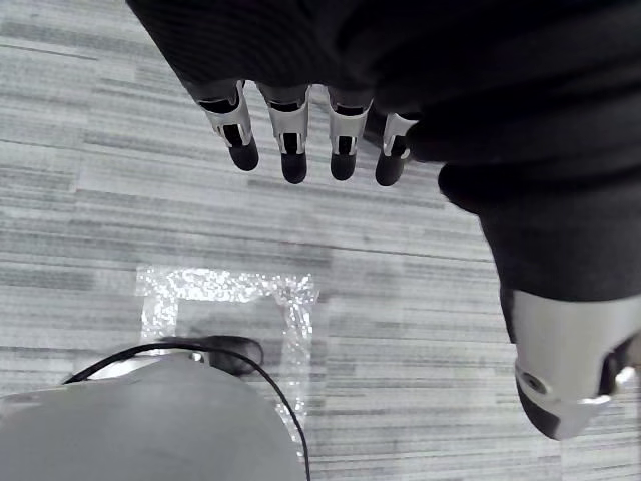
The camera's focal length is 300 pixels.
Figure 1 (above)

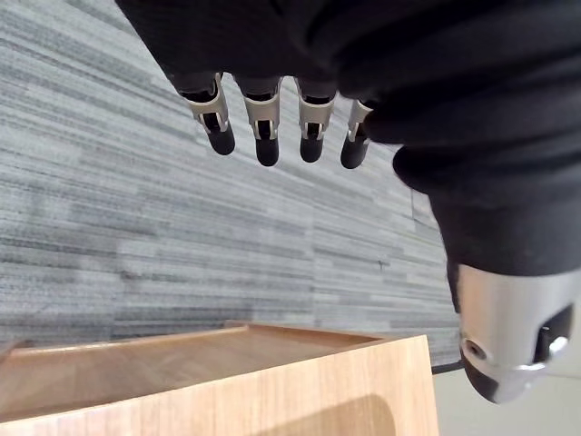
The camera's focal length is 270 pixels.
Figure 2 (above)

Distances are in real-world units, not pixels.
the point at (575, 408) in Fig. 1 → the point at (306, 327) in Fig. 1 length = 55.6 cm
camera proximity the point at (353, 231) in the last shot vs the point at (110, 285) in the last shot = the point at (110, 285) in the last shot
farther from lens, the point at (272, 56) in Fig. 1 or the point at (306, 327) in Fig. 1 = the point at (306, 327) in Fig. 1
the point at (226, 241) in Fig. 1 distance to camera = 61.3 cm
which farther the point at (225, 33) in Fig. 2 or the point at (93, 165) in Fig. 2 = the point at (93, 165) in Fig. 2
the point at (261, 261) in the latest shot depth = 73.7 cm
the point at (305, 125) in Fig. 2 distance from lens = 16.5 cm
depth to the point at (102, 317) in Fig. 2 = 49.0 cm
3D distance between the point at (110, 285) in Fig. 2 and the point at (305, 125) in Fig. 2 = 52.4 cm
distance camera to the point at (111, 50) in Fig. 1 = 63.6 cm
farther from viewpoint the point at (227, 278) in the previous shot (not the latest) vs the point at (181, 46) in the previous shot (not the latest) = the point at (227, 278) in the previous shot (not the latest)
